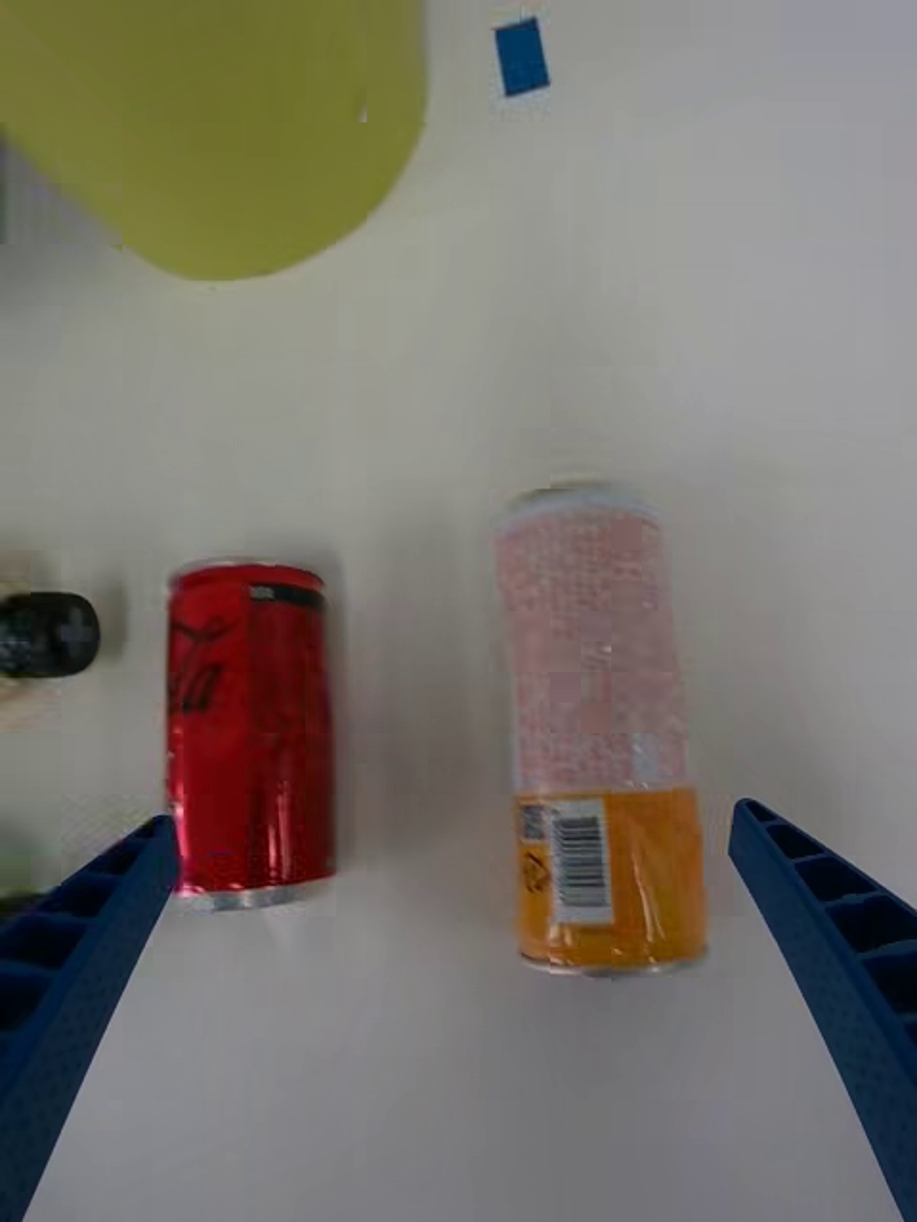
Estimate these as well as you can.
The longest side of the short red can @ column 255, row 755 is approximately 9.8 centimetres.
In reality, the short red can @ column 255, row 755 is 5.0 centimetres wide.
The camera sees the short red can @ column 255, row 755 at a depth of 21.8 centimetres.
